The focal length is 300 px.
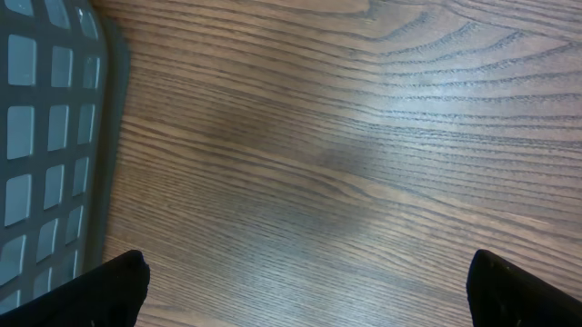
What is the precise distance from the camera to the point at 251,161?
0.234m

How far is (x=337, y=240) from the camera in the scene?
23.6cm

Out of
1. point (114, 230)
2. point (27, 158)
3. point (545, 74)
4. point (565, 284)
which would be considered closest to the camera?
point (27, 158)

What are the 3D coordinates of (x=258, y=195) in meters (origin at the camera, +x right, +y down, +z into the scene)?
(-0.027, 0.025, 0.239)

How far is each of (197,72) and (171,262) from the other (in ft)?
0.544

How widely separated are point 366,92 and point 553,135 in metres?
0.131

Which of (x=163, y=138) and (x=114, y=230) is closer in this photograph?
(x=163, y=138)

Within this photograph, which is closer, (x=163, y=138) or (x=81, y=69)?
(x=81, y=69)

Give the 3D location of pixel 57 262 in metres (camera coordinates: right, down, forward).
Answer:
(-0.157, 0.066, 0.196)

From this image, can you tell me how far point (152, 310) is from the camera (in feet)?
0.902

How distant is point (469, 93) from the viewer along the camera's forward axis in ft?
0.667

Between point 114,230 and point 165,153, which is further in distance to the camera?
point 114,230

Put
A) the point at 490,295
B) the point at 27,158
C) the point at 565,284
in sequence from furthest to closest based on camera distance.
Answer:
the point at 565,284
the point at 27,158
the point at 490,295

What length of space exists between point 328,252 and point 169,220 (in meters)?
0.138

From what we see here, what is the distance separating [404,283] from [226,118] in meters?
0.193

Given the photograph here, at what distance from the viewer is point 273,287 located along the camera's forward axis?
0.828ft

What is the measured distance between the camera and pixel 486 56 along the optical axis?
19.8 centimetres

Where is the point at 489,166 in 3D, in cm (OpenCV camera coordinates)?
(14.2, 0.2, 21.0)

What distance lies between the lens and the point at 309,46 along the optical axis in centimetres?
21.3

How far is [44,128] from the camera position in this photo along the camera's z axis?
158 mm

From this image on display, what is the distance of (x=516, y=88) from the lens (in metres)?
0.199

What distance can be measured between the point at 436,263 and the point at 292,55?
0.634 ft

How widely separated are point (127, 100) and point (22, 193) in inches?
4.33
